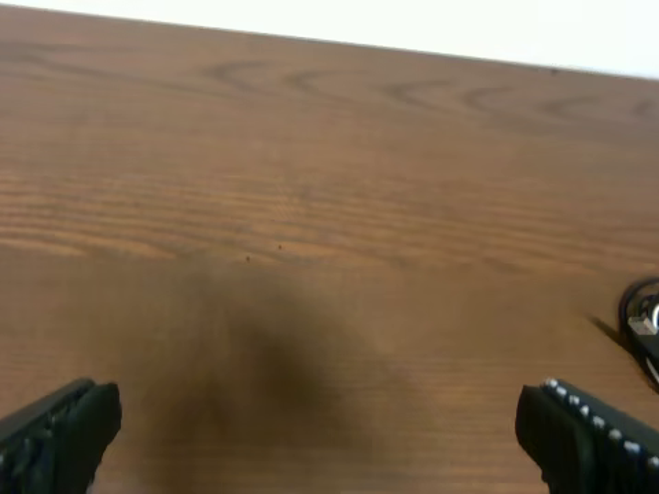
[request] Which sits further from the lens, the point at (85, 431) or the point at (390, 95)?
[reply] point at (390, 95)
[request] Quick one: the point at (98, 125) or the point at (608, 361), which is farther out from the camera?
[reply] point at (98, 125)
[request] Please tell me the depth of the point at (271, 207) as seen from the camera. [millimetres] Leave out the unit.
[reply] 362
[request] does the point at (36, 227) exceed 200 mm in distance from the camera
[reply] yep
